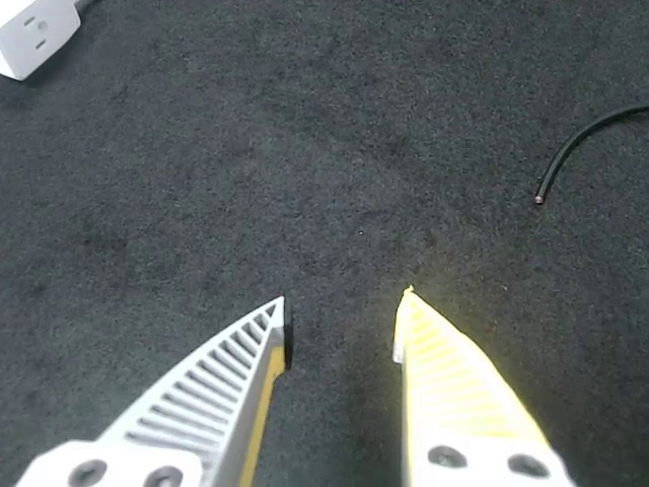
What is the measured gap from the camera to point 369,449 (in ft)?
0.495

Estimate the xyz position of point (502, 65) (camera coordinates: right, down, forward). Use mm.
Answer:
(92, -84, 225)

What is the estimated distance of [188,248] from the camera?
18.1 centimetres

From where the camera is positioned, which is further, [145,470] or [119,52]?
[119,52]

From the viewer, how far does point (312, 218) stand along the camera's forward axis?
0.188 m

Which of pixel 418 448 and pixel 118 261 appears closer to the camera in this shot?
pixel 418 448

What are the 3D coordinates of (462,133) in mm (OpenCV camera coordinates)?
(67, -47, 207)

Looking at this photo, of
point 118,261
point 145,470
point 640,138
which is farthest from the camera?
point 640,138

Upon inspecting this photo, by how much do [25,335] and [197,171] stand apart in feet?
0.289

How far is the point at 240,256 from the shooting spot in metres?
0.180

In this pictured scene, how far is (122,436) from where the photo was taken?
0.262 ft

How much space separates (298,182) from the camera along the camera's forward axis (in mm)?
195

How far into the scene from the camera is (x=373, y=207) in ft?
0.624

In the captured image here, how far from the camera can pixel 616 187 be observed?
0.640ft

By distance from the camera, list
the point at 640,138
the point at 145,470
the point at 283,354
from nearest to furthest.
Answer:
the point at 145,470, the point at 283,354, the point at 640,138

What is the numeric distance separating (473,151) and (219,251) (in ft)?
0.385

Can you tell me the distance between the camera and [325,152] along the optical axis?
7.95 inches

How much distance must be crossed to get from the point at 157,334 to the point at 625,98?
231mm

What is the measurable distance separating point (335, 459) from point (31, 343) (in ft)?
0.371

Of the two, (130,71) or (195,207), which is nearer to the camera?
(195,207)

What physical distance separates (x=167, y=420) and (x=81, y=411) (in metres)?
0.091

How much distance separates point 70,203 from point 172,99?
0.065 metres

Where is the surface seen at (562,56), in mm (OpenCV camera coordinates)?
(122, -90, 228)
